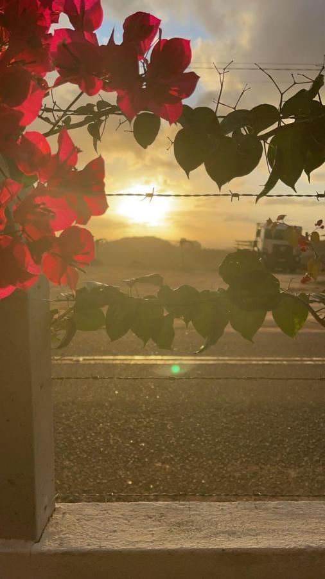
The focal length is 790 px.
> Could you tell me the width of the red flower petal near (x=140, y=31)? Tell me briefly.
Something like 3 centimetres.
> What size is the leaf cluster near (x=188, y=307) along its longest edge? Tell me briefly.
About 35 centimetres.
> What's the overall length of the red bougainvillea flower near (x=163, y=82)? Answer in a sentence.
That's around 9 centimetres.
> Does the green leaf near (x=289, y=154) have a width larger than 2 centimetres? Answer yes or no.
Yes
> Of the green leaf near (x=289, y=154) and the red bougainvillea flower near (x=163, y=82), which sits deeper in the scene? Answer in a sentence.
The green leaf is further away.
